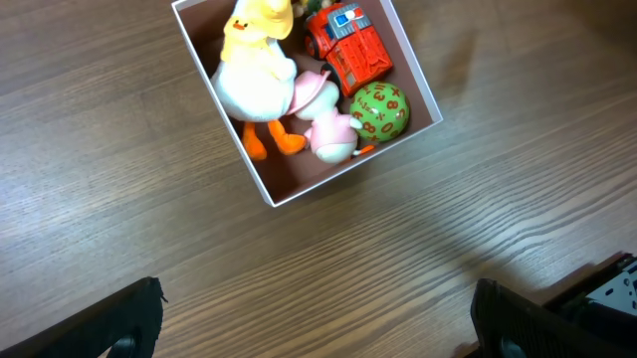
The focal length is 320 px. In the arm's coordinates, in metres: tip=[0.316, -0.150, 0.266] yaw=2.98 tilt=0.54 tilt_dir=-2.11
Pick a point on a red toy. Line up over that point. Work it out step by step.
Red toy: at (343, 41)
Going straight down, the gripper lands at: (264, 219)
Gap right in the picture ≈ 0.070 m
Gap up in the picture ≈ 0.181 m
Picture right, in the arm's axes = (cos(yaw), sin(yaw)) = (cos(2.98), sin(2.98)) = (-0.987, 0.161)
Picture up, in the arm's axes = (-sin(yaw), cos(yaw)) = (-0.161, -0.987)
Move = gap right × picture right + gap up × picture up = 0.070 × (-0.987, 0.161) + 0.181 × (-0.161, -0.987) = (-0.098, -0.167) m
Goal = tip + move = (0.316, -0.150) + (-0.098, -0.167) = (0.218, -0.317) m
Length of the move = √((-0.098)² + (-0.167)²) = 0.194 m
Lined up before moving (within 0.02 m)? 0.194 ≥ 0.02, so no
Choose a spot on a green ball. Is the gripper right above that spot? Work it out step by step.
Green ball: at (379, 108)
Going straight down, the gripper lands at: (264, 219)
Gap right in the picture ≈ 0.108 m
Gap up in the picture ≈ 0.116 m
Picture right, in the arm's axes = (cos(yaw), sin(yaw)) = (cos(2.98), sin(2.98)) = (-0.987, 0.161)
Picture up, in the arm's axes = (-sin(yaw), cos(yaw)) = (-0.161, -0.987)
Move = gap right × picture right + gap up × picture up = 0.108 × (-0.987, 0.161) + 0.116 × (-0.161, -0.987) = (-0.125, -0.097) m
Goal = tip + move = (0.316, -0.150) + (-0.125, -0.097) = (0.191, -0.247) m
Length of the move = √((-0.125)² + (-0.097)²) = 0.158 m
Lined up (within 0.02 m)? 0.158 ≥ 0.02, so no
